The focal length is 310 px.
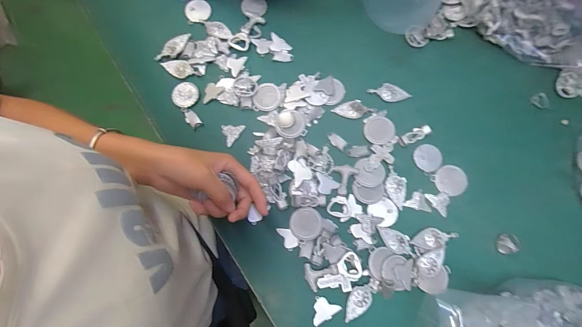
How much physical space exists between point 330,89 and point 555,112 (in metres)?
0.31

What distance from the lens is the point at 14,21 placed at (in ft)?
4.13

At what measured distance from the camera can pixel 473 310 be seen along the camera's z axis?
0.35 meters

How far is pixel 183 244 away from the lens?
0.40 m

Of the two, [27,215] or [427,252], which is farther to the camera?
[427,252]

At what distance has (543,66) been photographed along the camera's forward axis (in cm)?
43.1

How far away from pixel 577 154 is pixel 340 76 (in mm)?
332

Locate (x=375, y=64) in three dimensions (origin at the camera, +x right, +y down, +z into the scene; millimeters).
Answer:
(122, -143, 440)

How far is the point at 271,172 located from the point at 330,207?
89mm

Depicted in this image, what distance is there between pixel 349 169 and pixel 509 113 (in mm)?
241

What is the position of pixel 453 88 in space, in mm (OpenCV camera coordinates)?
(229, -107, 432)

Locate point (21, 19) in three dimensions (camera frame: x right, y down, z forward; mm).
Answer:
(-1100, -589, 1249)

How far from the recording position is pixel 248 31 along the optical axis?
0.45 metres

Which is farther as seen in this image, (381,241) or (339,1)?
(339,1)

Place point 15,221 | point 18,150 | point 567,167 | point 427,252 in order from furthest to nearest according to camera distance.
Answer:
point 567,167 > point 427,252 > point 18,150 > point 15,221

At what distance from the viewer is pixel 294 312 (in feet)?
1.20

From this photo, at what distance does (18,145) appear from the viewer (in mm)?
211

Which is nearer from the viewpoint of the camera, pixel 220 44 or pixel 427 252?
pixel 427 252

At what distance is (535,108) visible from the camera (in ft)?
1.39

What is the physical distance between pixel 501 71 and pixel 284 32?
31.6 cm

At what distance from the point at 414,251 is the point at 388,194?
0.08 m

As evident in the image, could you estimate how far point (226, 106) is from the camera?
428mm

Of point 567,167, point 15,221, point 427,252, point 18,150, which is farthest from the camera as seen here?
point 567,167
